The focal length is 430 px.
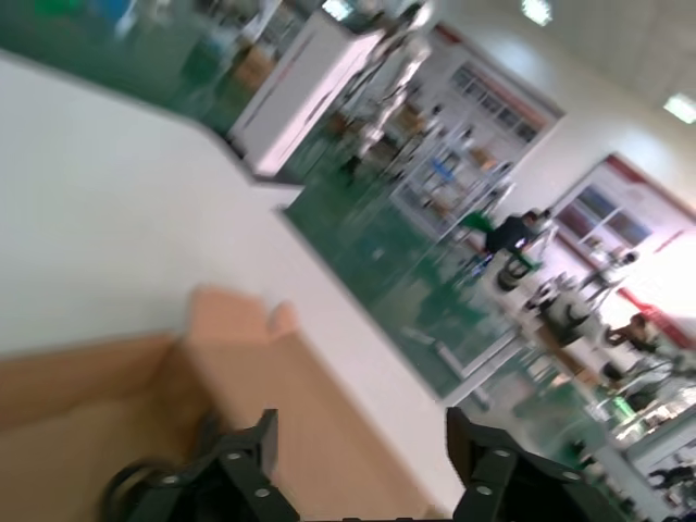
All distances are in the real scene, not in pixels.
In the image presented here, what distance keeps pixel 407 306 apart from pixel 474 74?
4.215 metres

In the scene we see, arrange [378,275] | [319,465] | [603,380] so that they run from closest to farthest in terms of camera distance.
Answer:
[319,465]
[603,380]
[378,275]

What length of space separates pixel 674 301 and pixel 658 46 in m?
2.976

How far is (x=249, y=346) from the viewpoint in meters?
0.407

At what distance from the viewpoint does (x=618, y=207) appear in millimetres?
5427

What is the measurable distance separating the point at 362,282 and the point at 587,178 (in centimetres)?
415.8

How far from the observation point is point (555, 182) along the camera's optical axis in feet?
18.534

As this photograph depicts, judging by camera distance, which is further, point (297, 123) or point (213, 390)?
point (297, 123)

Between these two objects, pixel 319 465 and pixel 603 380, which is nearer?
pixel 319 465

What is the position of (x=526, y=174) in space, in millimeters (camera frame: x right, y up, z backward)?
(2397, 1207, -5755)

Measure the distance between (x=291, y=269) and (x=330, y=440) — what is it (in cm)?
30.2

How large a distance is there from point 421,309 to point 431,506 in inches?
116.96

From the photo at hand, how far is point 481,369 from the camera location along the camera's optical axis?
179.4 cm

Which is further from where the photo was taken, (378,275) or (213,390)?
(378,275)

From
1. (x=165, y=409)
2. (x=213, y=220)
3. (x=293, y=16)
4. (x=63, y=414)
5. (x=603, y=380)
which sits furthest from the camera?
(x=293, y=16)

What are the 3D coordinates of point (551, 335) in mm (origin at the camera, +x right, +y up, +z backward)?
(750, -268, -1575)

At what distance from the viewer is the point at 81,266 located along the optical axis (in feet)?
1.225

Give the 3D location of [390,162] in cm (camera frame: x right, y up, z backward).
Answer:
(57.4, 141.9, -599.5)

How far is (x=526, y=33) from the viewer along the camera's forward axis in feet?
18.696

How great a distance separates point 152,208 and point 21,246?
0.181 metres

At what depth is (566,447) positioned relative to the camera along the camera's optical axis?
310.3 cm

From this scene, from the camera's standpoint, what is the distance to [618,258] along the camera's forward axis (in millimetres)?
5421

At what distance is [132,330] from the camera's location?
0.359 m
